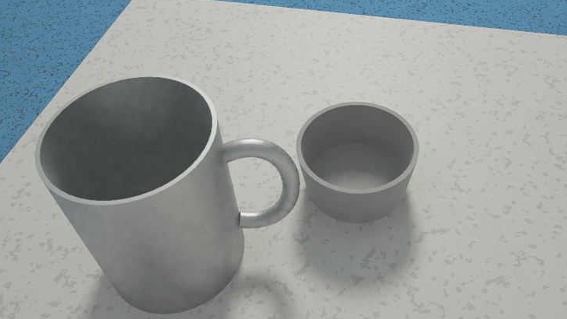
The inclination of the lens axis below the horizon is 49°.
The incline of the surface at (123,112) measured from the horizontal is 90°.
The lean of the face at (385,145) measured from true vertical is 9°.
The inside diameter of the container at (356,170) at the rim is 2.8 inches.
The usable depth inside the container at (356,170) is 1.3 inches.
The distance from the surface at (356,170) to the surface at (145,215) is 6.5 inches.
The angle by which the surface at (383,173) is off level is 0°.
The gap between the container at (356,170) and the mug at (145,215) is 0.7 inches.
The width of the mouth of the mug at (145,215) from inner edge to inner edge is 3.2 inches.
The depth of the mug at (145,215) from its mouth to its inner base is 4.2 inches.
